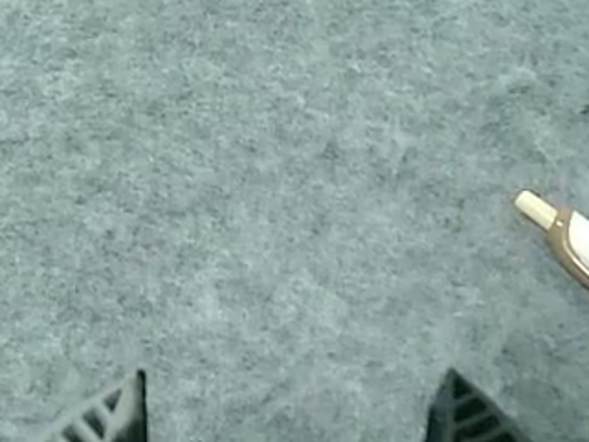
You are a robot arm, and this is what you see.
Figure out whether the point at <558, 375> or the point at <116, 48> is nearer the camera. Answer in JSON. -> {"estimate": "point at <558, 375>"}
How far into the scene is the point at <571, 378>, counting from the camera? (in millimetres) Answer in JSON. -> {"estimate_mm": 213}
Can you tell how far the point at <177, 387> is from the camera? (in millimetres) Answer in JSON. -> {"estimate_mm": 208}
Can you tell if the point at <362, 325> is closer to the camera than the point at <265, 41>? Answer in JSON. -> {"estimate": true}
How far away from the viewer does the point at <149, 406> sit? (in millimetres) Answer in JSON. -> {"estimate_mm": 205}
how far is the point at <362, 325> from the point at <149, 406> in real life
(in millimetres) Answer in JSON. -> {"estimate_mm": 60}
How much is the distance from the point at <558, 375> to the point at <265, 41>? (in millimetres) Answer in JSON. -> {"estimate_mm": 140}
